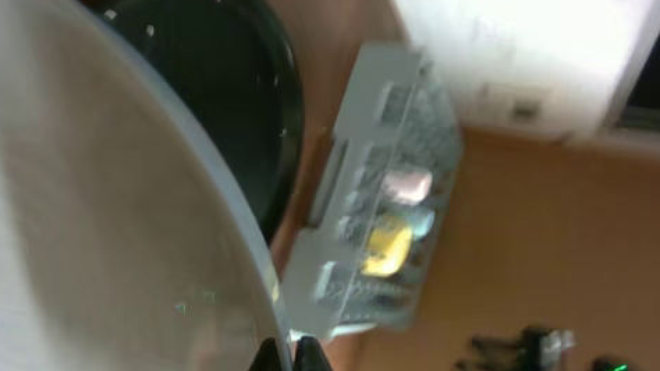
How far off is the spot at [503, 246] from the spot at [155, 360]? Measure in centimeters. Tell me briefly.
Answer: Close to 96.3 cm.
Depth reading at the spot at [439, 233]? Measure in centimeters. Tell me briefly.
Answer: 104.6 cm from the camera.
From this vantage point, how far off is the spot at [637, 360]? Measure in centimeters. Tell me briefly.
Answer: Roughly 83.5 cm from the viewpoint.
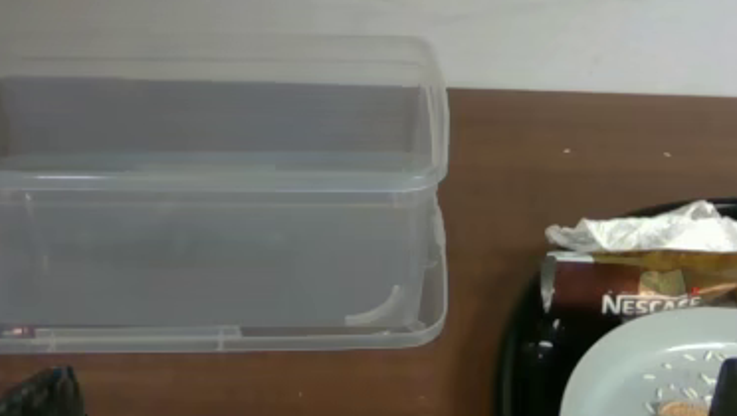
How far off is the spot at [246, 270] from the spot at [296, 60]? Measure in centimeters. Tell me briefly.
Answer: Close to 17.2 cm.
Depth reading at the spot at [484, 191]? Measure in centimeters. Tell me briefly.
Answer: 46.2 cm from the camera.
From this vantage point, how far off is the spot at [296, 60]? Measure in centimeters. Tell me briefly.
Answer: Roughly 43.5 cm from the viewpoint.
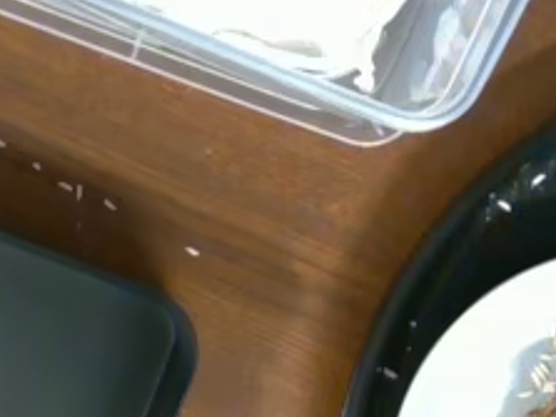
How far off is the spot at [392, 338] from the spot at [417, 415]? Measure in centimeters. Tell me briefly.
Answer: Close to 3.4 cm.
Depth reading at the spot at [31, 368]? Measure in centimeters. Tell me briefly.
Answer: 33.6 cm from the camera.
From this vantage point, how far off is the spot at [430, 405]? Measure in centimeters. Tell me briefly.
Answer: Roughly 34.3 cm from the viewpoint.
